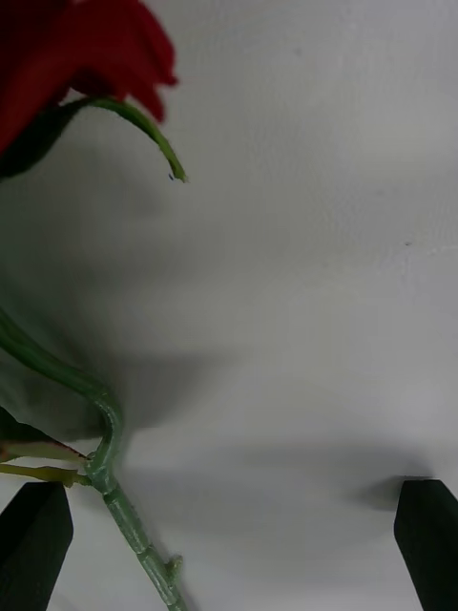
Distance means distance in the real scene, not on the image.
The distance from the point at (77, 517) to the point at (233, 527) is 0.054 metres.
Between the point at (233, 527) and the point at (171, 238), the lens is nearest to the point at (171, 238).
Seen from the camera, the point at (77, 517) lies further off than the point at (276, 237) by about 0.040 metres.
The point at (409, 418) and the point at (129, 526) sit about 0.097 metres from each other.
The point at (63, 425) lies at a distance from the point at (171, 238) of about 0.074 metres.
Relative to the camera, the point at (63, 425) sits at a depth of 0.121 metres.
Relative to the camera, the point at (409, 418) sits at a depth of 0.105 metres.
